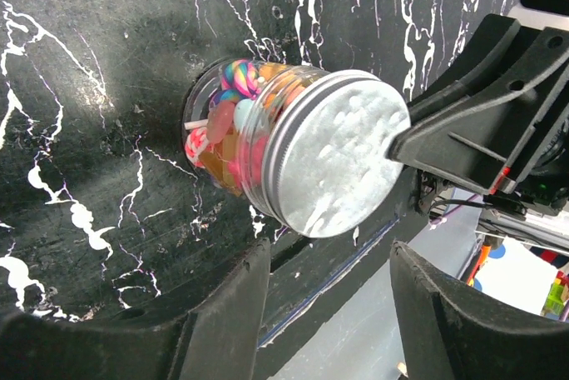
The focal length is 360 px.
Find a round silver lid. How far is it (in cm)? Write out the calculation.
Position in the image: (333, 175)
Opposite edges: (282, 221), (390, 87)
Size in pixels = sqrt((390 - 282)^2 + (221 - 87)^2) = 172 px
Real size ≈ 7.7 cm
Distance = focal length * real size / size in pixels = 360 * 7.7 / 172 = 16.1 cm
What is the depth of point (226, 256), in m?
0.254
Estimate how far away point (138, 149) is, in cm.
18.2
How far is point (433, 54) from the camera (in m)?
0.393
